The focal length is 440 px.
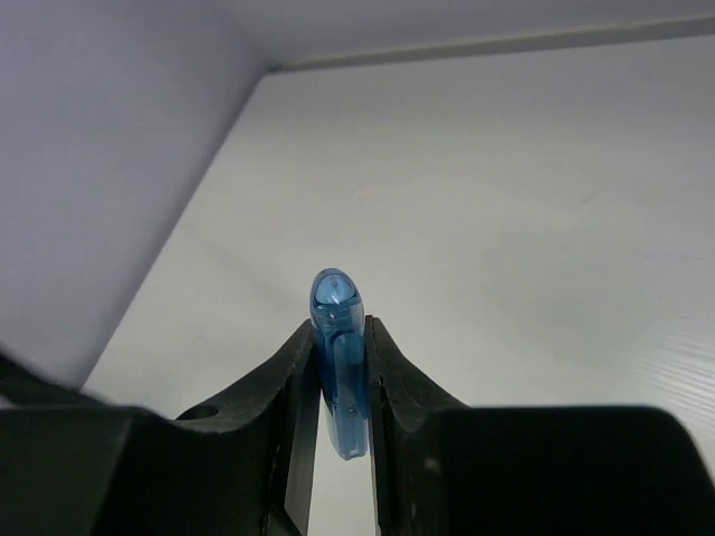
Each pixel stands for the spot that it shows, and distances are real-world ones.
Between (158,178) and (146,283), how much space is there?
184 mm

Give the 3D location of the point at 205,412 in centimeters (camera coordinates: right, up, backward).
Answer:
(-2.6, -2.4, -7.4)

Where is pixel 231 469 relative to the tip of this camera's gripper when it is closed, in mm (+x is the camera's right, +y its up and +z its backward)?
(-9, -3, 99)

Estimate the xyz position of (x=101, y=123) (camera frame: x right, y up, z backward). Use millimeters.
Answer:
(-403, 231, -682)

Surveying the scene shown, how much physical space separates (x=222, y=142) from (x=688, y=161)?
2.377 ft

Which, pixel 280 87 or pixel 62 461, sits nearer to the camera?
pixel 62 461

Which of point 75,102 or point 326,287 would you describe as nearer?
point 326,287

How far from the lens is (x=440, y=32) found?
2.001ft

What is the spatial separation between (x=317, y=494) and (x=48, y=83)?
0.66 metres

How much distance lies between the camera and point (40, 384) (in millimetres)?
258

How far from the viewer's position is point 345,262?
20.79 inches

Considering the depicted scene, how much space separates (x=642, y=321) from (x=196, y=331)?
53.4 cm

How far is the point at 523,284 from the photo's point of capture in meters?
0.40

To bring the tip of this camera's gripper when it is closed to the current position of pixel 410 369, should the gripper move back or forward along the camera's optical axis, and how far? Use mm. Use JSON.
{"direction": "back", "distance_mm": 51}

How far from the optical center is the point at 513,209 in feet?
1.45

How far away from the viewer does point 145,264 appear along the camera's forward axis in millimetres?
789

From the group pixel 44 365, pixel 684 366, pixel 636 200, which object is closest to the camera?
pixel 684 366

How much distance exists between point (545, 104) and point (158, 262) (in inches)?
25.07

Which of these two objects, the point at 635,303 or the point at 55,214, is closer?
the point at 635,303

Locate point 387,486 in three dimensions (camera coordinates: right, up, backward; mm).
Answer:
(3, -27, -56)

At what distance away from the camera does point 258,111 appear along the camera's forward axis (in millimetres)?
799

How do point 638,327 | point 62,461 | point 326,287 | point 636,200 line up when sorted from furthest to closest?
point 636,200 → point 638,327 → point 326,287 → point 62,461

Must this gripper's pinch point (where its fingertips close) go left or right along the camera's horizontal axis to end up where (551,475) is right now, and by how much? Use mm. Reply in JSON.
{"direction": "right", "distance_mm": 19}

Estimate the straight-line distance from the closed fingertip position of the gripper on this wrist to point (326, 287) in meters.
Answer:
0.04

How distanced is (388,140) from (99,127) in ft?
1.50

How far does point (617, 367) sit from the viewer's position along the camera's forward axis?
1.100ft

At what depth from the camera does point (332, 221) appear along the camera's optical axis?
571 mm
